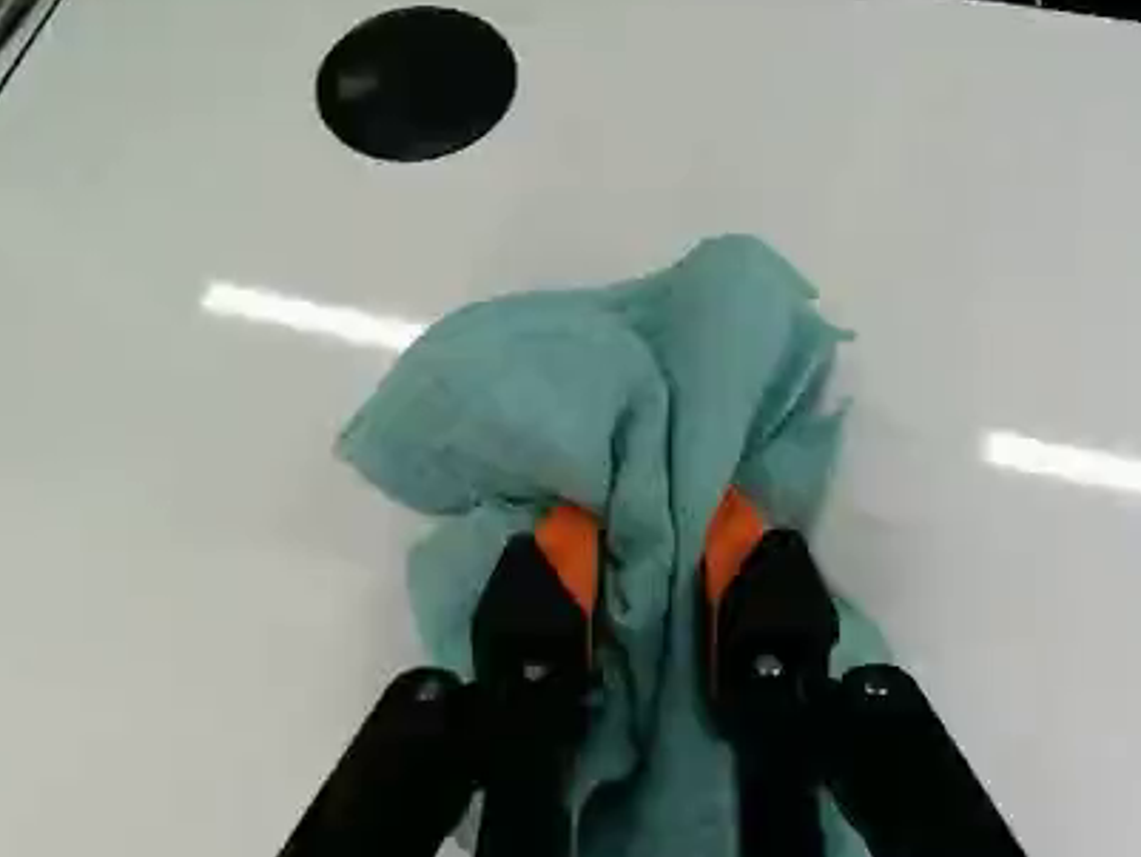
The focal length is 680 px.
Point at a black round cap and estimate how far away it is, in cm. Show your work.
Position in the image: (419, 81)
Endpoints: (317, 83), (516, 83)
Span in pixels = 516 − 317 = 199 px
True span ≈ 8.7 cm
Depth = focal length × true span ÷ span in pixels = 680 × 8.7 ÷ 199 = 29.7 cm
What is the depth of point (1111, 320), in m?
0.260
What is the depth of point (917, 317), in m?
0.259
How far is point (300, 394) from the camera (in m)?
0.244
